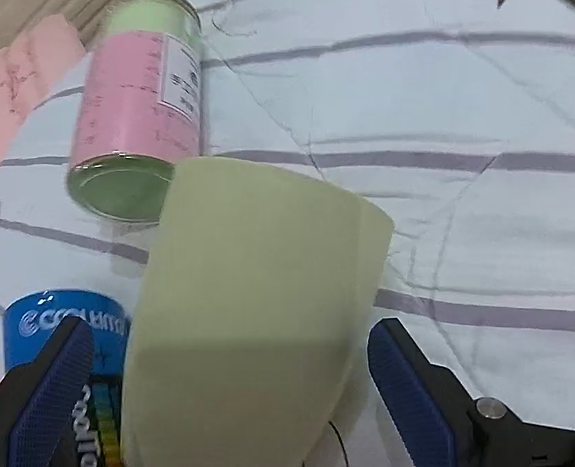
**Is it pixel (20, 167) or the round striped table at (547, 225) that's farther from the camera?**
pixel (20, 167)

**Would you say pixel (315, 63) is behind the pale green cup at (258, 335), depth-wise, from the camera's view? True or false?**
true

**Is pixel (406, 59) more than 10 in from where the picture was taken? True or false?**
false

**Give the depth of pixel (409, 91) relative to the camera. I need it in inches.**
7.2 in

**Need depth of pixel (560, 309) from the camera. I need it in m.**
0.124 m

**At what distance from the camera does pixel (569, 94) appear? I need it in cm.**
14.5 cm

